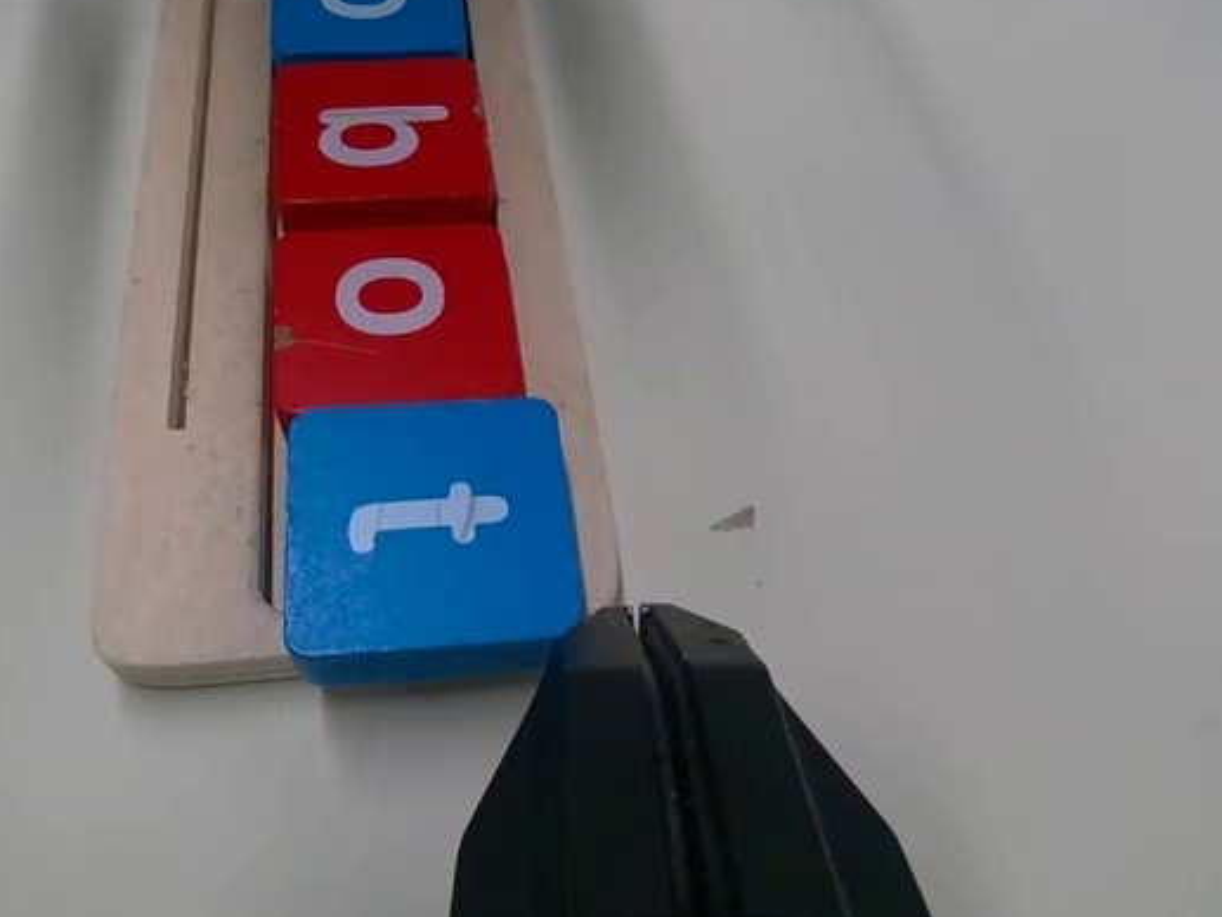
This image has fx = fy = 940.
direction to move the long light-wood tray at pixel (187, 587) to reach the red block at pixel (381, 142), left or right: right
The red block at pixel (381, 142) is the target; the vertical direction the long light-wood tray at pixel (187, 587) needs to travel in the image is up.
